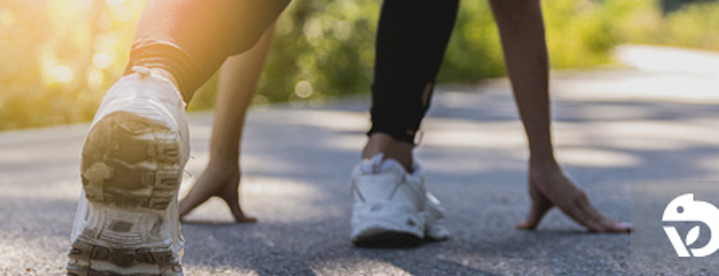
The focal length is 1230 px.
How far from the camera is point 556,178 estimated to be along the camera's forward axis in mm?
3005

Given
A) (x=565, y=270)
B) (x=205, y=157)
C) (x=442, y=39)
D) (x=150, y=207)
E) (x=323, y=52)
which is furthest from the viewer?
(x=323, y=52)

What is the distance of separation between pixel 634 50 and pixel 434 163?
1234 inches

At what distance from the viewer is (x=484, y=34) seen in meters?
16.1

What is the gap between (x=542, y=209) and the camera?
3075 millimetres

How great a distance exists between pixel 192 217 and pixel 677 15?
48634mm

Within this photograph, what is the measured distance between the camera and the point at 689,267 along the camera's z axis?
254 cm

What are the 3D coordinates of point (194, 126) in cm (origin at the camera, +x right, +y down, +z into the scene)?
(-97, -7, 725)

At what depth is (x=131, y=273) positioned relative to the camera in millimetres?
1841

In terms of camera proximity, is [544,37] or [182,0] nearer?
[182,0]

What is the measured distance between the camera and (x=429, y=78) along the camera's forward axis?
9.55 ft

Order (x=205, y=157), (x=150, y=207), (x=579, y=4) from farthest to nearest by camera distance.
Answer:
(x=579, y=4), (x=205, y=157), (x=150, y=207)

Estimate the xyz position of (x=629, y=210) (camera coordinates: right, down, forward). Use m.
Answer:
(0.80, 0.22, 3.64)

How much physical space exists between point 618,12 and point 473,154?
2522 cm

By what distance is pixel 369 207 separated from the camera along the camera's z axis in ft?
8.94

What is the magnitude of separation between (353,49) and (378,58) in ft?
29.4

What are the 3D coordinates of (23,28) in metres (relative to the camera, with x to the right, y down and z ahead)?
(-2.10, -0.69, 7.74)

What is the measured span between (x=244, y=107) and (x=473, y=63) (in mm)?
12125

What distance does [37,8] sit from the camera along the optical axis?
7923 millimetres

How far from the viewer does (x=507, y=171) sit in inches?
191

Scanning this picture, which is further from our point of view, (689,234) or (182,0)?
(689,234)

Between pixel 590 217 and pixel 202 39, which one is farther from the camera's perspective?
pixel 590 217

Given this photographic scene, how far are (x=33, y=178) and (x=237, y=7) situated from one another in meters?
2.45
